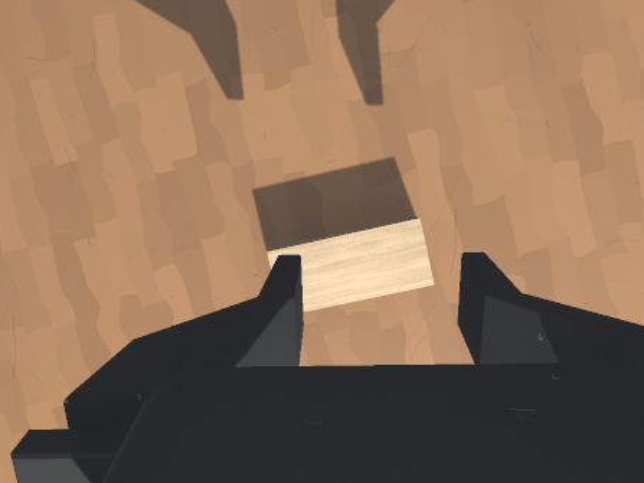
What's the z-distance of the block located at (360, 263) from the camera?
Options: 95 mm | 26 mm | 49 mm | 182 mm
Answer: 182 mm
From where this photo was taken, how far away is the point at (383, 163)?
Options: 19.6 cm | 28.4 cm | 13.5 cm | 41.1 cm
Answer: 19.6 cm
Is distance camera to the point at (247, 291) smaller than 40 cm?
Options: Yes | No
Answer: Yes
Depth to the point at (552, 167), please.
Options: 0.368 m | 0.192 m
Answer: 0.192 m
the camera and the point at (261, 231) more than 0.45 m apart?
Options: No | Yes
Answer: No
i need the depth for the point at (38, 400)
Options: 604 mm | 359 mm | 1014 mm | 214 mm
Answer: 214 mm
